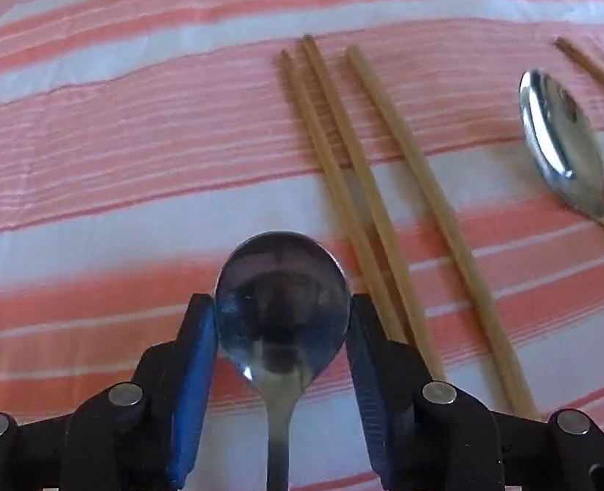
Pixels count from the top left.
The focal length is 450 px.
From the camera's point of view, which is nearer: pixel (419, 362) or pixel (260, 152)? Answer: pixel (419, 362)
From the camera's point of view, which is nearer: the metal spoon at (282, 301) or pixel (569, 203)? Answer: metal spoon at (282, 301)
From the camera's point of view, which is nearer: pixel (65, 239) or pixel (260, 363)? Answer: pixel (260, 363)
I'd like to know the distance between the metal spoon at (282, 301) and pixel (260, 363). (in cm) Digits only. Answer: 1.6
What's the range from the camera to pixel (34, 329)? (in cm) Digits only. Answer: 14.1
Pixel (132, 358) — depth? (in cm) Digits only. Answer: 13.7
